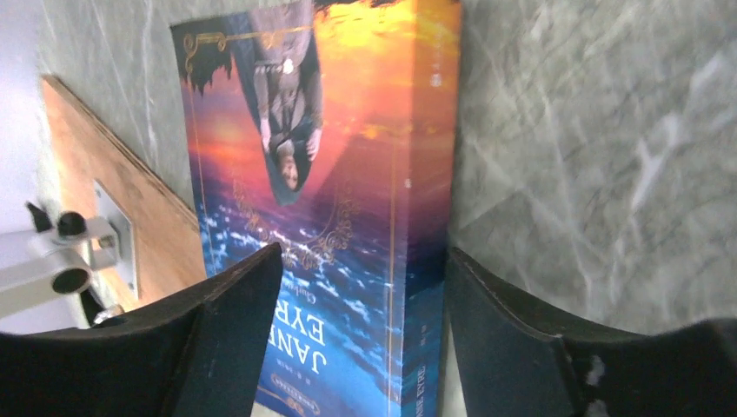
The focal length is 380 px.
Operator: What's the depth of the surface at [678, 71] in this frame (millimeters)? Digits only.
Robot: 98
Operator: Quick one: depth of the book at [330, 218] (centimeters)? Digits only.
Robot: 15.0
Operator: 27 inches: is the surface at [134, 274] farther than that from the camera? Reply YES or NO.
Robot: NO
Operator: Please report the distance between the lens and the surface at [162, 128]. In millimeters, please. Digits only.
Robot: 301
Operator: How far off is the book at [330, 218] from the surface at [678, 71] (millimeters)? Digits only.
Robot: 117
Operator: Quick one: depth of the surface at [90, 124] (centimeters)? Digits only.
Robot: 38.3
